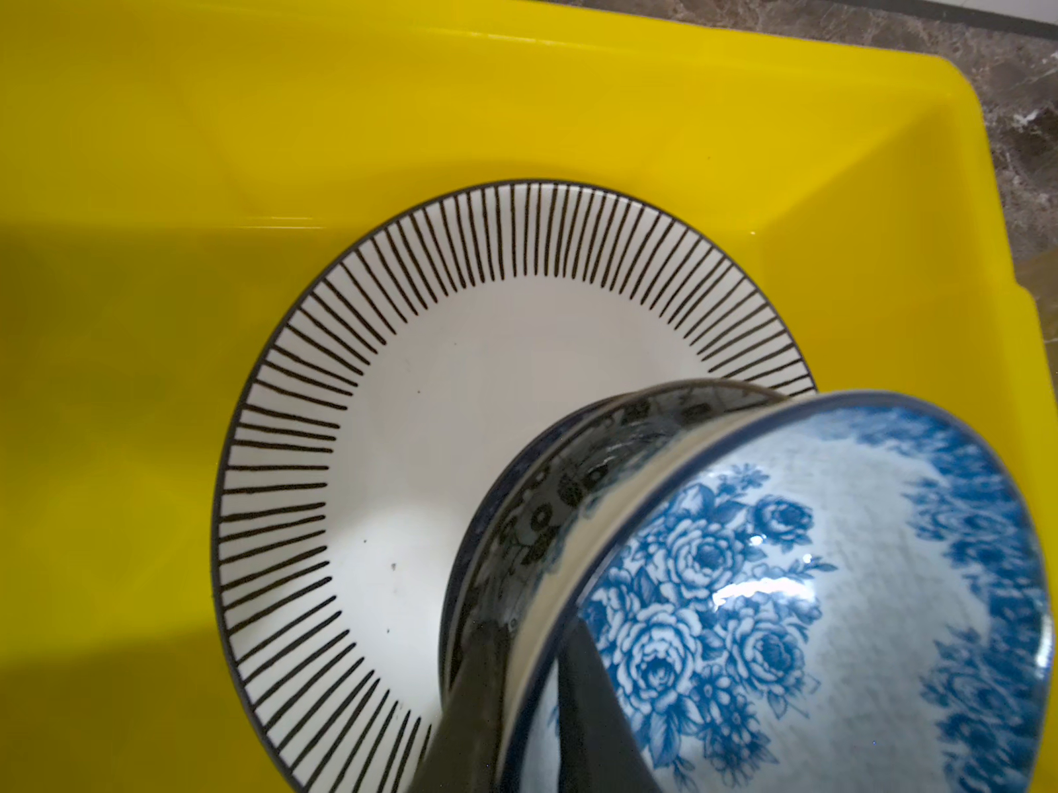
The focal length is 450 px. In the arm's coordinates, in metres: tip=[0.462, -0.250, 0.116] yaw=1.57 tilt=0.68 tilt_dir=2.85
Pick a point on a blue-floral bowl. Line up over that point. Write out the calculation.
Blue-floral bowl: at (795, 583)
Spot straight below the gripper: (472, 569)
Offset right in the image ≈ 0.078 m
Offset up in the image ≈ 0.008 m (measured parallel to the ground, though from here the point appears below the landing spot)
Image right, in the arm's axes = (cos(yaw), sin(yaw)) = (cos(1.57), sin(1.57)) = (0.001, 1.000)
Image up, in the arm's axes = (-sin(yaw), cos(yaw)) = (-1.000, 0.001)
Move = offset right × image right + offset up × image up = 0.078 × (0.001, 1.000) + 0.008 × (-1.000, 0.001) = (-0.008, 0.078) m
New position = tip + move = (0.462, -0.250) + (-0.008, 0.078) = (0.454, -0.172) m
Length of the move = √((-0.008)² + 0.078²) = 0.078 m
Lined up to begin with (within 0.02 m)? 0.078 ≥ 0.02, so no
